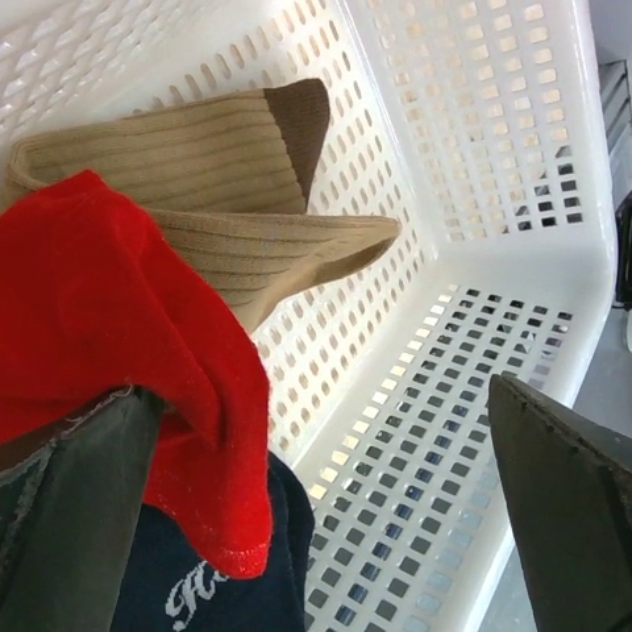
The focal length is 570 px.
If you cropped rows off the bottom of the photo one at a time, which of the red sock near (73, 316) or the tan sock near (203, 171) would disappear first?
the red sock
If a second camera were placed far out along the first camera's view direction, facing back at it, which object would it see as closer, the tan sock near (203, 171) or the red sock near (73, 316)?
the tan sock
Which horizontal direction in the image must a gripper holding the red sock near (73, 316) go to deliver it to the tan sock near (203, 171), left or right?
right
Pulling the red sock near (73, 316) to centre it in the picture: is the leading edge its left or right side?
right
